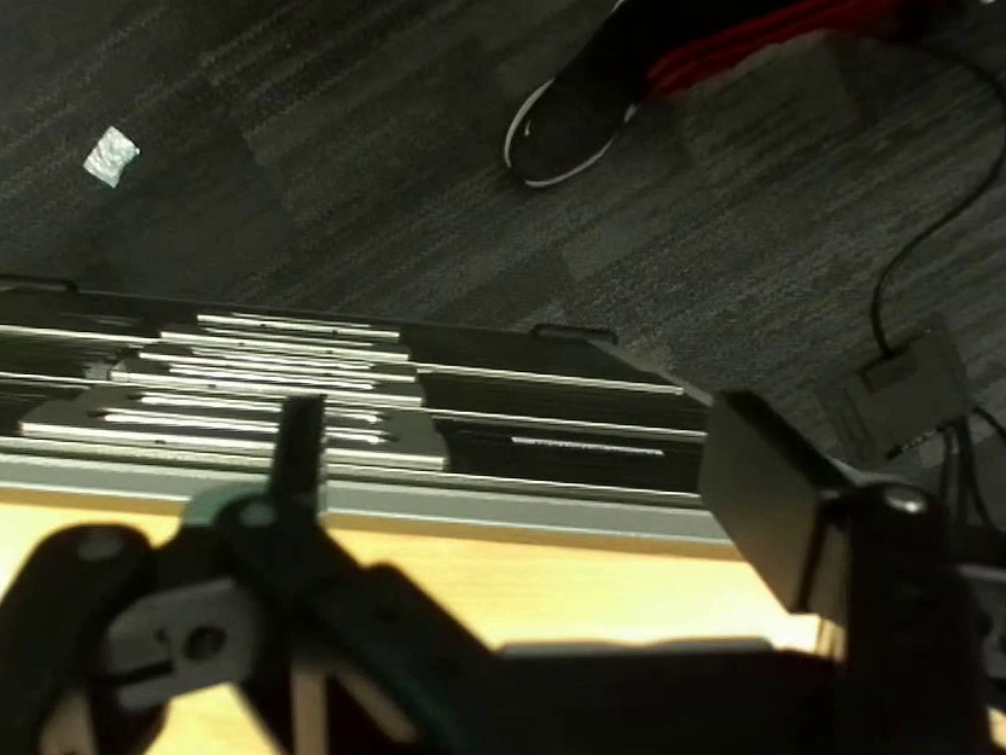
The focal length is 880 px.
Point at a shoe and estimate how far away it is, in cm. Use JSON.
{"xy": [575, 112], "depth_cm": 112.5}
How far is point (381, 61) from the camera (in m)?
1.147
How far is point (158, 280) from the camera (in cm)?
120.8
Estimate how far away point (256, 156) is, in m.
1.172
